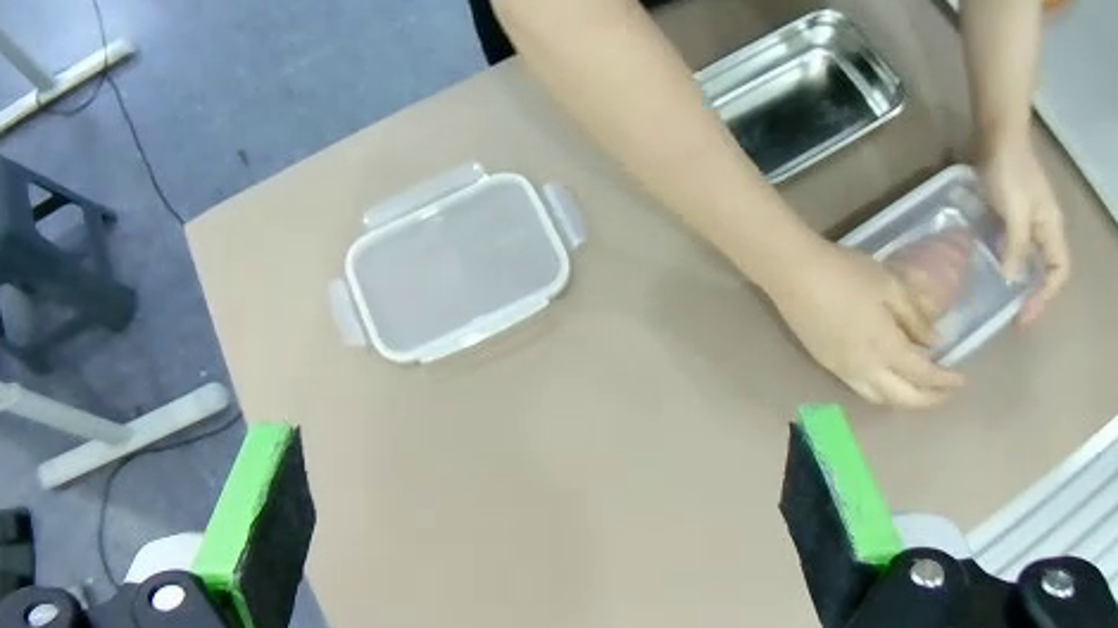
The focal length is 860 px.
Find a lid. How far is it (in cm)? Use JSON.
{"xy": [462, 258], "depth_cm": 76.1}
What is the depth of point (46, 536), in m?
1.58
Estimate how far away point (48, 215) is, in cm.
187.2
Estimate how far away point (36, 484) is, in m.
1.63
